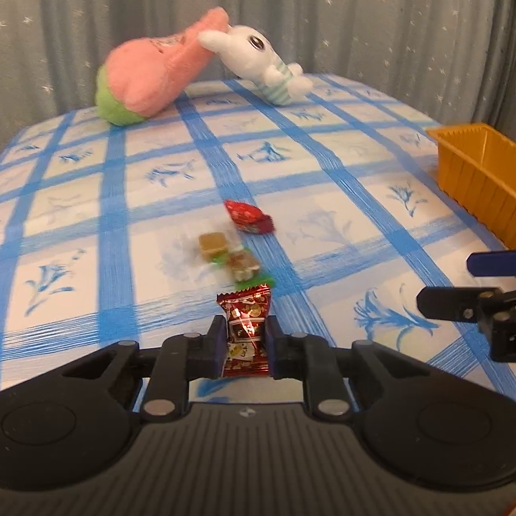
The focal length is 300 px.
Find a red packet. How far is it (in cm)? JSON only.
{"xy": [246, 307], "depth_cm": 15.5}
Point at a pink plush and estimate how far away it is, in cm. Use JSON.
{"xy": [147, 72], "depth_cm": 33.4}
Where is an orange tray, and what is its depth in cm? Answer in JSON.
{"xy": [486, 172], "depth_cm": 21.0}
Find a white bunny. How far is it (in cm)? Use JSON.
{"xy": [244, 50], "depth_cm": 35.2}
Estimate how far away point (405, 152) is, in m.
0.351
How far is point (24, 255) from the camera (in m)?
0.219
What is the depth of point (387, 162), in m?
0.328
